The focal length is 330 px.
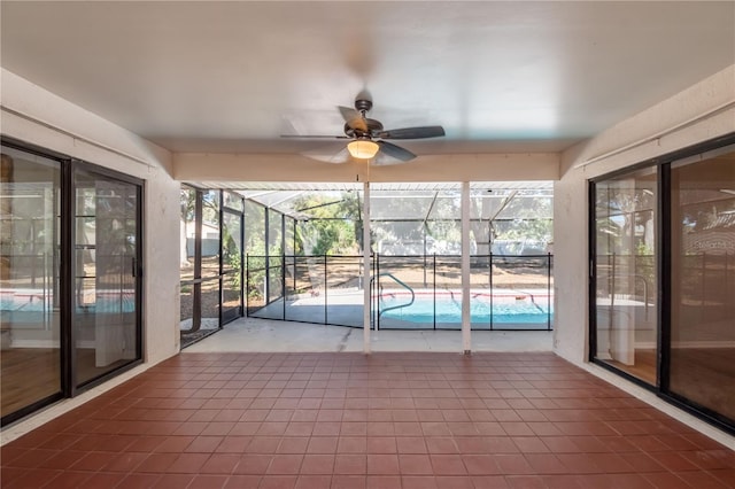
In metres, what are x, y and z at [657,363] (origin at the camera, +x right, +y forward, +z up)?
(2.52, 2.90, -1.03)

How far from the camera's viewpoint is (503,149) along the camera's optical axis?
13.3ft

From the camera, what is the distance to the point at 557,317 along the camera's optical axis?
14.0ft

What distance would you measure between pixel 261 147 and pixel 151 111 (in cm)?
121

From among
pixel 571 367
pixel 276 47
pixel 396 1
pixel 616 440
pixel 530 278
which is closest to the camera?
pixel 396 1

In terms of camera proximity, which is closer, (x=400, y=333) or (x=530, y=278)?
(x=400, y=333)

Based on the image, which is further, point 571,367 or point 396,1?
point 571,367

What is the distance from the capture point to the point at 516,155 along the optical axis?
421 cm

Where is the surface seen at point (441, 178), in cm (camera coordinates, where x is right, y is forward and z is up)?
(95, 426, 84)

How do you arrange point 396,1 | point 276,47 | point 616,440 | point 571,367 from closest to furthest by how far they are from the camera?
1. point 396,1
2. point 276,47
3. point 616,440
4. point 571,367

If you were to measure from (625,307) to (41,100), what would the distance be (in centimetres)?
545

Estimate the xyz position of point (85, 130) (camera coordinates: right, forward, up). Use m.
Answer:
(-2.47, 2.93, 1.00)

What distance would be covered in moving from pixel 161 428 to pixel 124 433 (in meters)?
0.24

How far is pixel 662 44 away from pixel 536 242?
5.60m

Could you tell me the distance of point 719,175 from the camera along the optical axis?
7.92 ft

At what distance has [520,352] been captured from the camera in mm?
4258

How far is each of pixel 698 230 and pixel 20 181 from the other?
5.17 m

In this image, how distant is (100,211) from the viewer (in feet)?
10.6

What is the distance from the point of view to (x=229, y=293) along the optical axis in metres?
5.99

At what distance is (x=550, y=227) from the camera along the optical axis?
721 cm

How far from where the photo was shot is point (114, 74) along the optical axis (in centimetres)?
229

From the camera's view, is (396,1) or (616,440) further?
(616,440)

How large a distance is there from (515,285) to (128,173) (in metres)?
6.72
